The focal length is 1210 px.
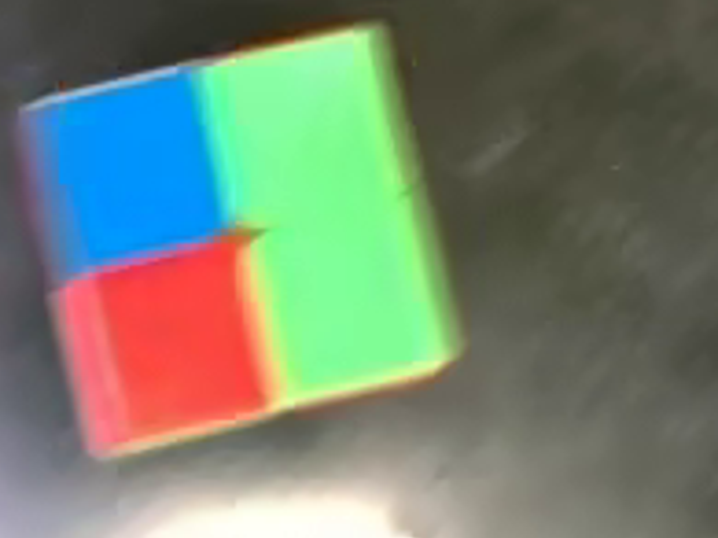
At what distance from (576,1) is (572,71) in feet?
0.043

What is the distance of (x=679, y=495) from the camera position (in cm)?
23.6

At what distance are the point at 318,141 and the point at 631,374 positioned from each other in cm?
8.4

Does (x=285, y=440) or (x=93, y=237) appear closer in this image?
(x=93, y=237)

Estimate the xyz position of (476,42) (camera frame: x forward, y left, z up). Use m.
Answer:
(0.226, -0.021, 0.042)

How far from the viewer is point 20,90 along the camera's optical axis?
0.694ft

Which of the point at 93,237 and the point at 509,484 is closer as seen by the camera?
the point at 93,237

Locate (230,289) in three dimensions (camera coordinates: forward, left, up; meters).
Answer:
(0.181, 0.020, -0.003)

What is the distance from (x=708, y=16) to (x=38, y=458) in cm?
14.8

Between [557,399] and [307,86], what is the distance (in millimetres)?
83

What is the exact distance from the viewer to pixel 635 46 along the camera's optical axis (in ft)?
0.758

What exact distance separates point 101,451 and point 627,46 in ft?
0.400

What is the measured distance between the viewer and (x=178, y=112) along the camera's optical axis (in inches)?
7.04

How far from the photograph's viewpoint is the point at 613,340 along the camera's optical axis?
23.2cm

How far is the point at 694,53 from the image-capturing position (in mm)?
233

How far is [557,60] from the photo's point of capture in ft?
0.750

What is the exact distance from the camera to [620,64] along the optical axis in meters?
0.231

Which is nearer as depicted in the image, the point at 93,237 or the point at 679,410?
the point at 93,237

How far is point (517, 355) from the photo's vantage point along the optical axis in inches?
9.03

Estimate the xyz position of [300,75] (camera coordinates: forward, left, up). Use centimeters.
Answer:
(18.1, 0.9, 2.9)
